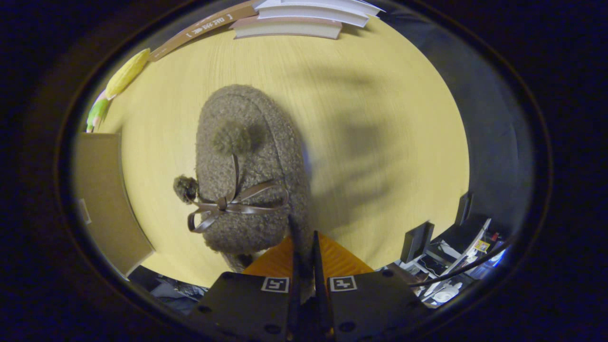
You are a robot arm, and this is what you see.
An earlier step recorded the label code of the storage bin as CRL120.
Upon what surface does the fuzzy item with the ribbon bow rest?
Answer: On the pale yellow tabletop
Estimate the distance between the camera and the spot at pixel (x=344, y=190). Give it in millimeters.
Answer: 171 mm
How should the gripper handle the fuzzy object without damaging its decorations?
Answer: Grip the body gently, avoiding the bow and pom-poms
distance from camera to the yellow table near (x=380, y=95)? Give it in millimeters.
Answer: 160 mm
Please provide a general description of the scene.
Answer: A wide-angle view shows a fuzzy grey-brown item with a bow and pom-poms lying on a pale yellow surface. Dark gripper jaws bearing black-and-white markers are visible at the bottom. Books or similar flat items lie along the far edge, and assorted equipment appears at the lower right.
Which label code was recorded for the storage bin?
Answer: CRL120
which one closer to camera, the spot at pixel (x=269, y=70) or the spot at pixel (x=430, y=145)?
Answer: the spot at pixel (x=269, y=70)
